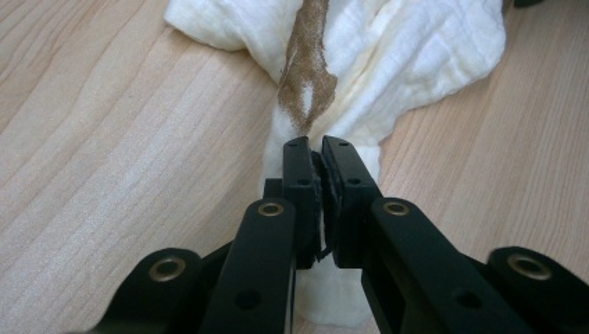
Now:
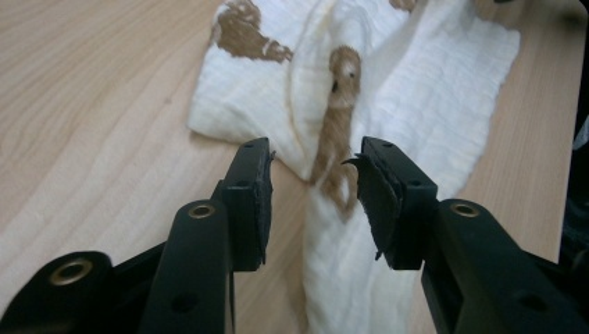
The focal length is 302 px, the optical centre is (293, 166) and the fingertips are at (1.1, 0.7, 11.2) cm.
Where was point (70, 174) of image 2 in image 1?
[51, 106]
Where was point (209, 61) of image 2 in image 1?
out of view
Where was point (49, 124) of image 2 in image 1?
[24, 45]
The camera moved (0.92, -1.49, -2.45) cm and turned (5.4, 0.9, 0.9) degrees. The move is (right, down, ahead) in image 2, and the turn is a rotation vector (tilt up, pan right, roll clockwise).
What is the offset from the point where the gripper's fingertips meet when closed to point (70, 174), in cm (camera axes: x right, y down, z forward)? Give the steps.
In image 1: (51, 106)
Lens distortion: small
Without the rotation = (51, 106) rotated by (-5.4, -0.9, -0.9) degrees = (46, 138)
Shift in y = 138 − 174 = -36 px
Pixels from centre = 138 − 166 = -28 px
Depth = (focal length × move down − pixels from centre × move ahead) ÷ shift = (302 × (-1.49) − (-28) × (-2.45)) ÷ (-36) = (-449.98 − 68.6) ÷ (-36) = -518.58 ÷ (-36) = 14.4 cm
Right of the camera ≈ -10.8 cm
Down from the camera ≈ 0.4 cm
Offset = (right, down, depth) − fingertips = (-10.8, 0.4, 14.4) − (1.1, 0.7, 11.2) = (-11.9, -0.3, 3.2) cm
If I closed now, would that point be between the fingertips? no
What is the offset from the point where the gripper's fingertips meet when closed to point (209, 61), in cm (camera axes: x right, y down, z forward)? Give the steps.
In image 1: out of view, so can't triangulate
Estimated depth ≈ 16.9 cm
Right of the camera = (x − centre x) × depth ÷ focal length = (209 − 293) × 16.9 ÷ 302 = -4.7 cm
Down from the camera = (y − centre y) × depth ÷ focal length = (61 − 166) × 16.9 ÷ 302 = -5.9 cm
Offset = (right, down, depth) − fingertips = (-4.7, -5.9, 16.9) − (1.1, 0.7, 11.2) = (-5.8, -6.6, 5.7) cm
If I closed now, would that point be between the fingertips? no
